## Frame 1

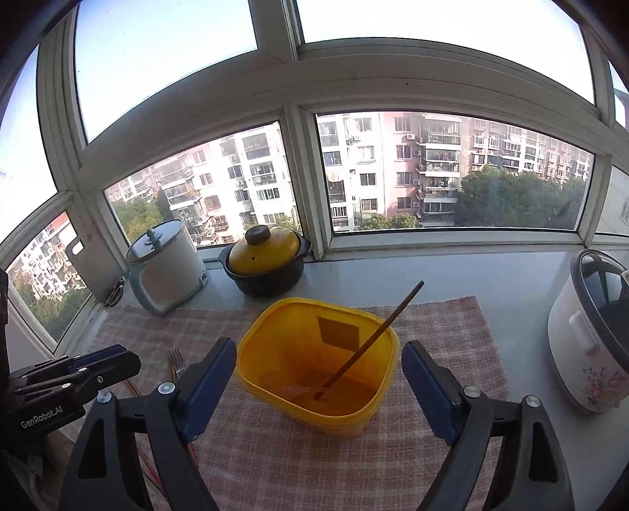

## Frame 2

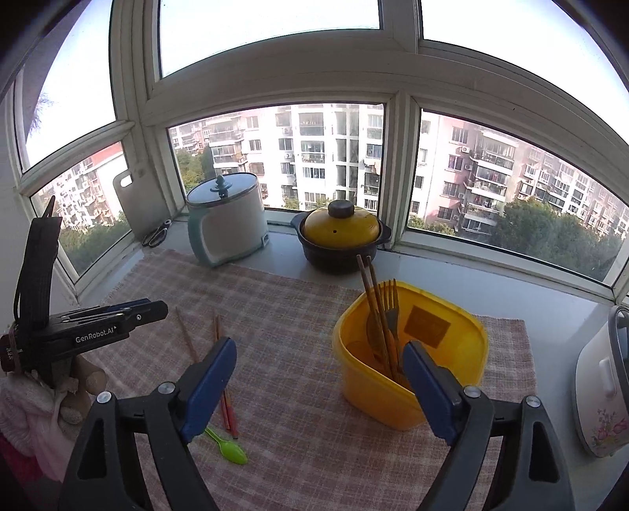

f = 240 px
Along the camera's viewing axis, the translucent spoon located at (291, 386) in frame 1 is 310 mm out.
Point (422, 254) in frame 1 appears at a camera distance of 516 mm.
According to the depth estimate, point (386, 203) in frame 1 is 513 mm from the camera.
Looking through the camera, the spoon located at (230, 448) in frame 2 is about 234 mm away.
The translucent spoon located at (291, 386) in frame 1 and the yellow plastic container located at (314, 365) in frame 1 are 45 mm apart.
